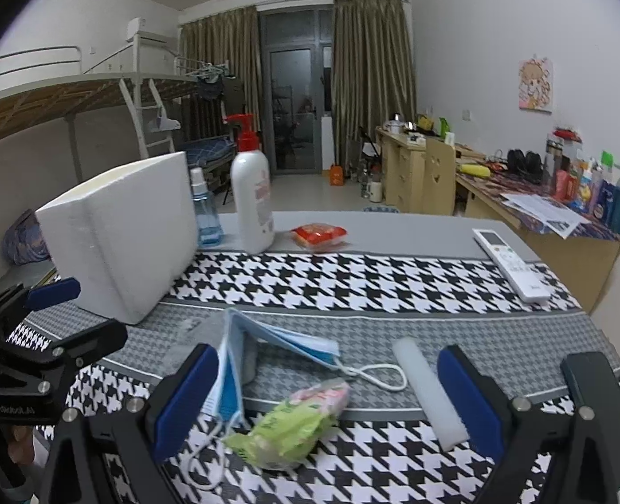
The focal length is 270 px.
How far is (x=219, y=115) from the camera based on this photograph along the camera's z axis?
133.60 inches

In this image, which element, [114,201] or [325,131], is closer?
[114,201]

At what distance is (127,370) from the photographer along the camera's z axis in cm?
20.8

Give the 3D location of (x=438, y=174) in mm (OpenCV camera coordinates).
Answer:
(520, -325, 995)

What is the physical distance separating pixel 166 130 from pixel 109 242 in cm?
203.0

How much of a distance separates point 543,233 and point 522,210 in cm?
10.7

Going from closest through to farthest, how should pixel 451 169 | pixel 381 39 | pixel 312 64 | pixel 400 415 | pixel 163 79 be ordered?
pixel 400 415 → pixel 451 169 → pixel 163 79 → pixel 381 39 → pixel 312 64

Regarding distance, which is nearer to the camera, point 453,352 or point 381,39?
point 453,352

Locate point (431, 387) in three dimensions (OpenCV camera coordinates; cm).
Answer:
(9.2, 10.3, 17.4)

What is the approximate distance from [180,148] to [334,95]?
216.8cm

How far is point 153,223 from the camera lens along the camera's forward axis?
286 millimetres

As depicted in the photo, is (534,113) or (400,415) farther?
(534,113)

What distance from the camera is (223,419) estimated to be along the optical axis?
15.6 cm

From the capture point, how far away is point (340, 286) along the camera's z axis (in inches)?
12.35

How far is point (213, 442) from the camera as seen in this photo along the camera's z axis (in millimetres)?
153

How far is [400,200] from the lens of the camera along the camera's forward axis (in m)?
1.976

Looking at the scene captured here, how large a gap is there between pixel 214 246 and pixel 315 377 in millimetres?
294

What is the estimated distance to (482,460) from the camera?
0.387 feet

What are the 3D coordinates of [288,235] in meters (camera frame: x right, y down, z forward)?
(-0.035, -0.026, 0.437)

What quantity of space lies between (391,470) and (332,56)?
3.955 m

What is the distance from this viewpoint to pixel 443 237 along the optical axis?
0.410 metres

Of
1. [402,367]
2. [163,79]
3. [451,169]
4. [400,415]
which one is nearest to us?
[400,415]

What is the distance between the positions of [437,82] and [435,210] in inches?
81.06
